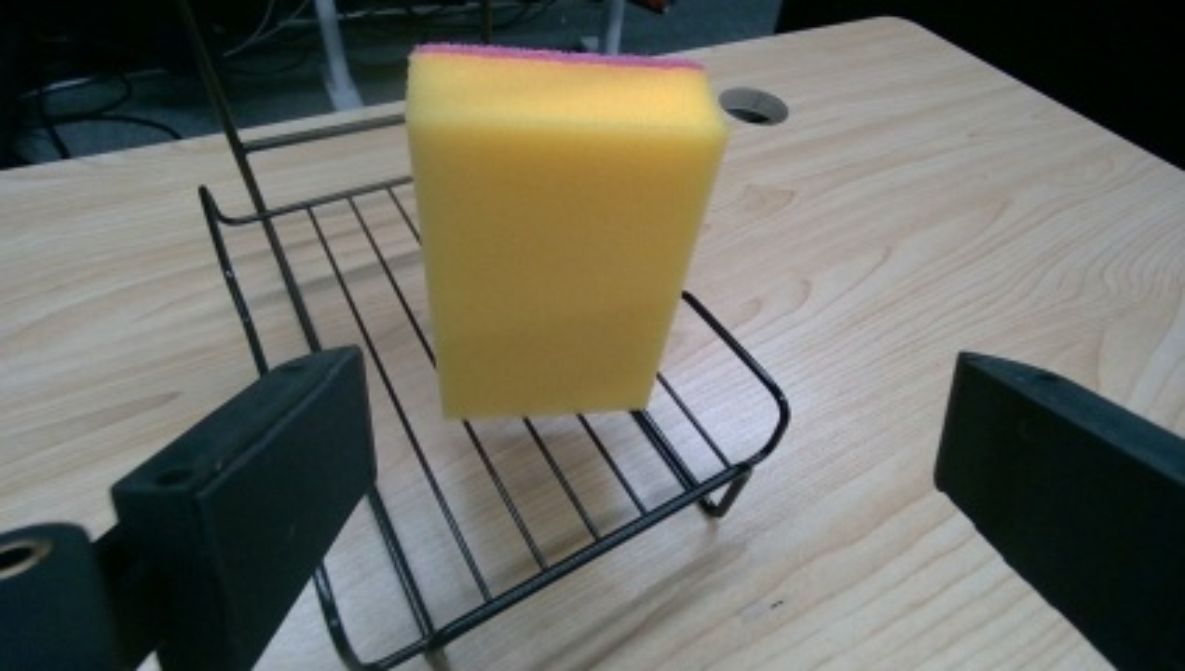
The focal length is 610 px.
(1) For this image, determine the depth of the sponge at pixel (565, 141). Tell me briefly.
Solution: Depth: 13.0 cm.
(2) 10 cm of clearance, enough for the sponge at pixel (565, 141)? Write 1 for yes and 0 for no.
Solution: 1
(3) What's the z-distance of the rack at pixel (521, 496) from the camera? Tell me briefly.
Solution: Estimated at 22.4 cm.
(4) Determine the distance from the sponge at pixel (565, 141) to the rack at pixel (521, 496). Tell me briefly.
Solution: ~13.9 cm
